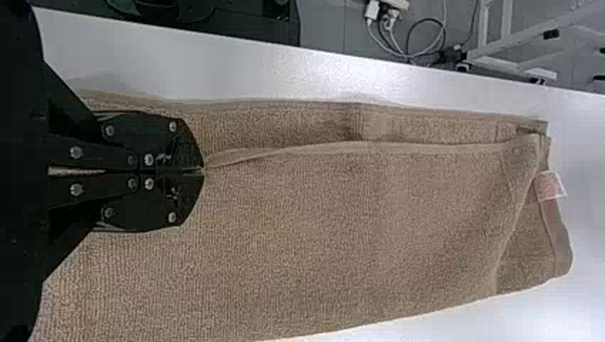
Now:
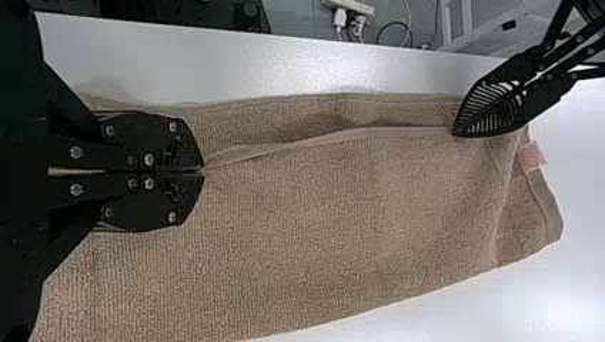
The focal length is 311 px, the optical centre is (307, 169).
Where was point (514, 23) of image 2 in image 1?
[556, 33]
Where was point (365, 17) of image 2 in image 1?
[399, 12]
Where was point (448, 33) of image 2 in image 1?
[484, 35]
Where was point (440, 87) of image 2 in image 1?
[463, 111]
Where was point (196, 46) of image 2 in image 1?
[218, 53]
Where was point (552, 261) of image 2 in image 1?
[558, 297]
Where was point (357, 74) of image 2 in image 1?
[378, 92]
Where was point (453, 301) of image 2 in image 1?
[448, 327]
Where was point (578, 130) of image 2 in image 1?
out of view
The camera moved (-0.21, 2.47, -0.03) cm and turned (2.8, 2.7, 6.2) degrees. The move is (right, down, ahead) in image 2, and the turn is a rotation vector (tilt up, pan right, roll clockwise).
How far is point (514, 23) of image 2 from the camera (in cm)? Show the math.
Same point in image 1: (556, 33)
Lens distortion: small
Corrected for the turn = (556, 33) rotated by (-2.8, -2.7, -6.2) degrees = (514, 31)
Disparity in y = 31 - 23 = 8 px, too small to triangulate
Depth by eye: about 94.7 cm
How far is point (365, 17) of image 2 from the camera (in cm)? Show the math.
Same point in image 1: (399, 12)
Lens distortion: small
Corrected for the turn = (399, 12) rotated by (-2.8, -2.7, -6.2) degrees = (365, 24)
Disparity in y = 24 - 17 = 7 px, too small to triangulate
Depth by eye: about 118.3 cm
